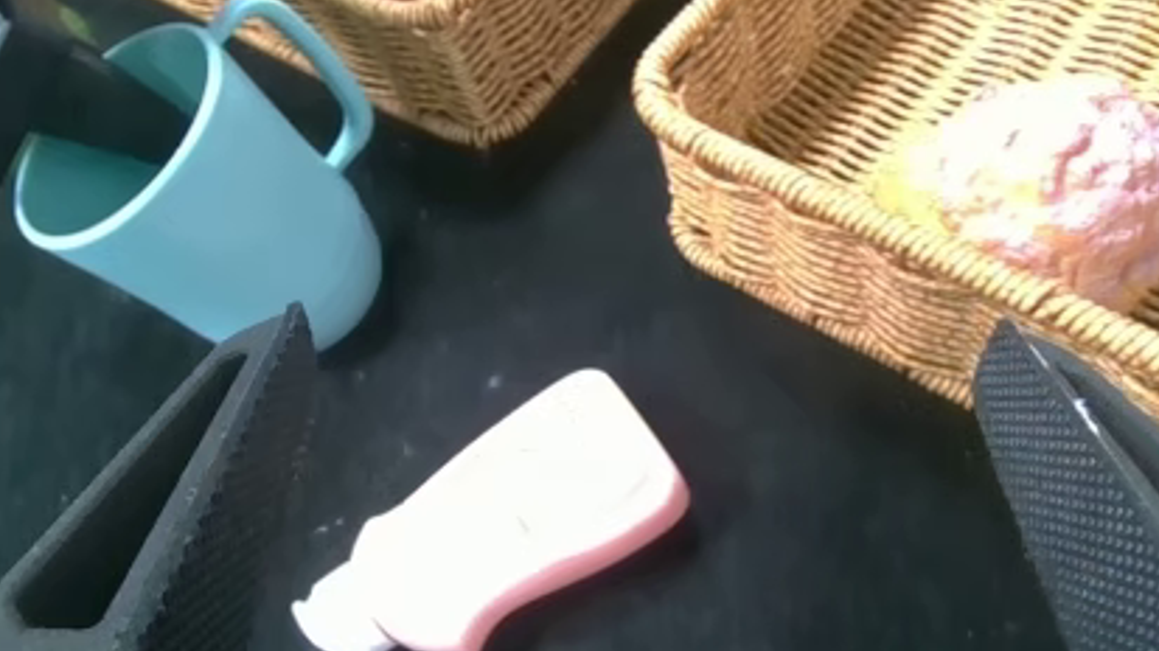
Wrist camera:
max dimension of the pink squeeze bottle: 11.3 centimetres
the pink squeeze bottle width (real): 4.6 centimetres
